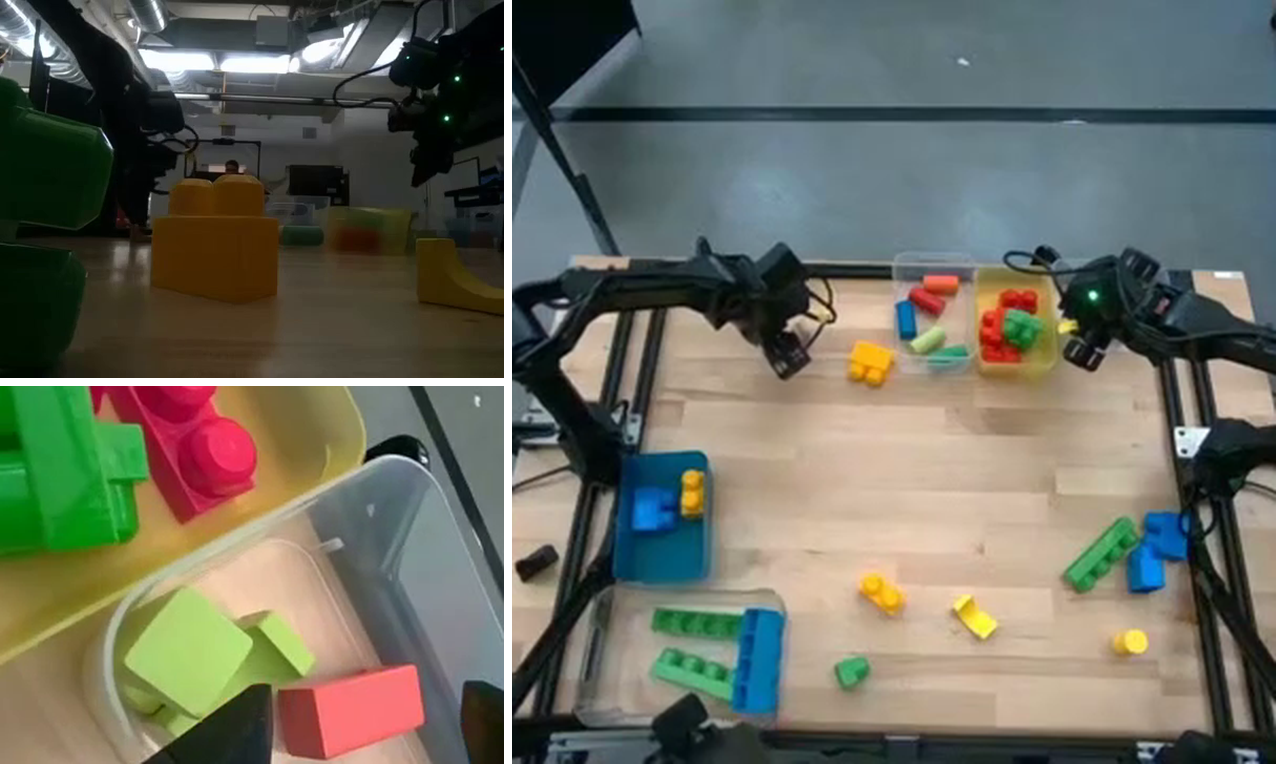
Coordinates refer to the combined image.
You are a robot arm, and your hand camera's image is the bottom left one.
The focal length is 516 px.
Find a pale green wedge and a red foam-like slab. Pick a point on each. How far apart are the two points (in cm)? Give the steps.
Pale green wedge: pixel (187, 652), depth ≈ 14.7 cm
Red foam-like slab: pixel (349, 710), depth ≈ 21.3 cm
Offset across the image ≈ 5.8 cm
Depth offset = 21.3 − 14.7 = 6.6 cm
Distance = √(offset across the image² + depth offset²) = √(5.8² + 6.6²) = 8.8 cm
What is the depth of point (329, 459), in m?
0.203
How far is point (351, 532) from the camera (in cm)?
24.7
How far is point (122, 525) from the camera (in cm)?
17.8
